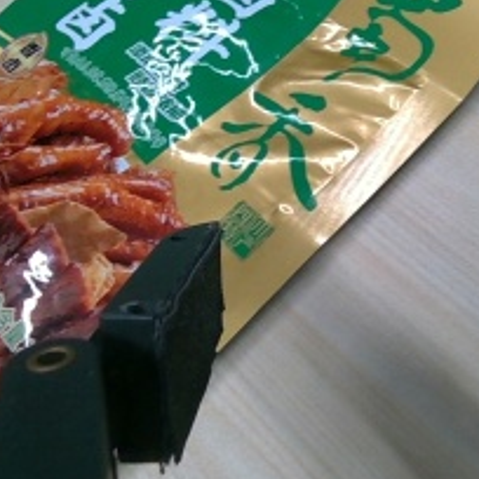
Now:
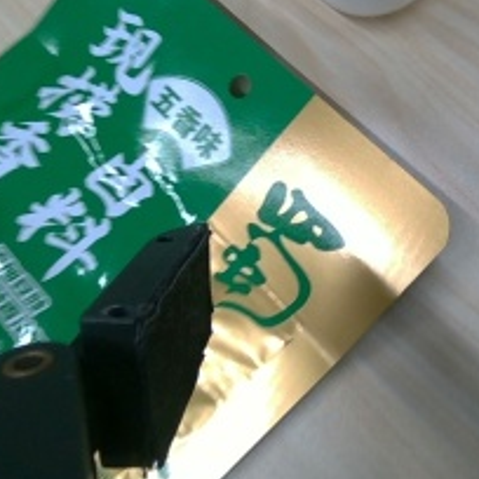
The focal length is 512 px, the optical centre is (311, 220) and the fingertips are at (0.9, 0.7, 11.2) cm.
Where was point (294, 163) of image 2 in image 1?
out of view
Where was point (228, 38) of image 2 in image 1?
out of view
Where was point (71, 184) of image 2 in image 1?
out of view
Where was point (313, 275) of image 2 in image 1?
[435, 33]
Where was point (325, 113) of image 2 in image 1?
out of view
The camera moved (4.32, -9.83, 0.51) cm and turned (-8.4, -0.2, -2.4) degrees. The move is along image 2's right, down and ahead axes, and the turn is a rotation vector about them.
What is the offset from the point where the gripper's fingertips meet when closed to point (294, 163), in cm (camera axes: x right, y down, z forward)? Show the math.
Same point in image 1: out of view, so can't triangulate
Estimated depth ≈ 16.0 cm
Right of the camera = (x - centre x) × depth / focal length = (294 - 311) × 16.0 / 512 = -0.5 cm
Down from the camera = (y - centre y) × depth / focal length = (163 - 220) × 16.0 / 512 = -1.8 cm
Offset = (right, down, depth) - fingertips = (-0.5, -1.8, 16.0) - (0.9, 0.7, 11.2) = (-1.4, -2.5, 4.8) cm
Would closing now pinch that exact spot? no
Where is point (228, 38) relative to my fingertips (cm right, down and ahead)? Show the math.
Same point in image 1: out of view, so can't triangulate
Estimated depth ≈ 17.4 cm
Right of the camera = (x - centre x) × depth / focal length = (228 - 311) × 17.4 / 512 = -2.8 cm
Down from the camera = (y - centre y) × depth / focal length = (38 - 220) × 17.4 / 512 = -6.2 cm
Offset = (right, down, depth) - fingertips = (-2.8, -6.2, 17.4) - (0.9, 0.7, 11.2) = (-3.7, -6.9, 6.2) cm
Would closing now pinch that exact spot? no
